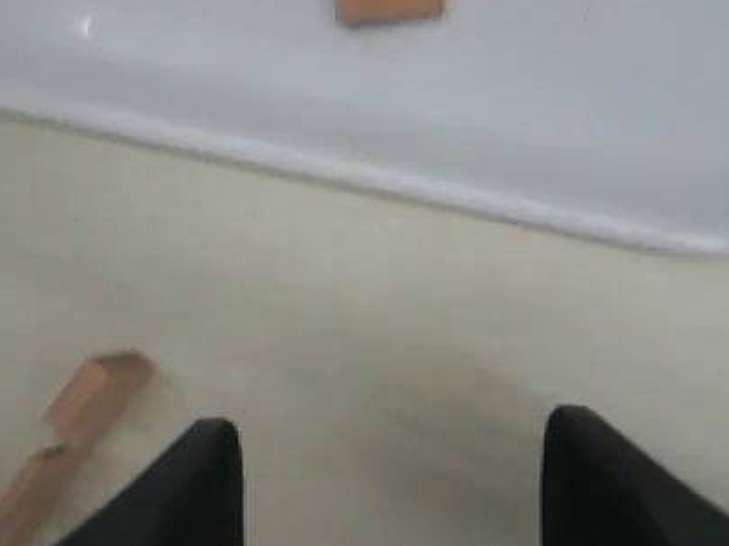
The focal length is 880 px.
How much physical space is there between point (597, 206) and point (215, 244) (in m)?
0.092

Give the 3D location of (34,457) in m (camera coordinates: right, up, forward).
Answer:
(-0.075, -0.042, 0.202)

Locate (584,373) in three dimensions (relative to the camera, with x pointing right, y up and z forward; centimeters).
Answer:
(5.1, -2.3, 20.7)

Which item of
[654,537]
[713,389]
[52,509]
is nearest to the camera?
[654,537]

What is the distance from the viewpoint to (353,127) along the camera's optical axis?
213 mm

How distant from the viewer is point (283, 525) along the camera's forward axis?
215mm

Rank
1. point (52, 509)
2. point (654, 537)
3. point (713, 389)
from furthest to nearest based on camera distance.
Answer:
point (52, 509)
point (713, 389)
point (654, 537)

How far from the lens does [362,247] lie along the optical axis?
0.214m

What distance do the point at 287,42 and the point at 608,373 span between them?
11.1 cm

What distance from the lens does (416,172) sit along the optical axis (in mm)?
207

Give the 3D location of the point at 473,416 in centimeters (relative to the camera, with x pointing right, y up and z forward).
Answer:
(2.6, -3.4, 21.0)

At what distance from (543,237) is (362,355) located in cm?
5.2

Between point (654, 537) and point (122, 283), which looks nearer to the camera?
point (654, 537)

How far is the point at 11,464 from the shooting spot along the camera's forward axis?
224 millimetres

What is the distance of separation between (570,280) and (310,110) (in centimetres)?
7.4

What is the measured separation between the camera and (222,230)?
0.219 m

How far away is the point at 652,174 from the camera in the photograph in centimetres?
20.4

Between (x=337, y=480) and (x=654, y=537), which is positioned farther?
(x=337, y=480)

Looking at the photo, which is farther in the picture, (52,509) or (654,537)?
(52,509)

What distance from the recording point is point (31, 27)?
225 millimetres

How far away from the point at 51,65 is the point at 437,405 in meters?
0.128

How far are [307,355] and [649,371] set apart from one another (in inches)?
3.16

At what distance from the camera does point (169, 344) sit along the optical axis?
220 millimetres
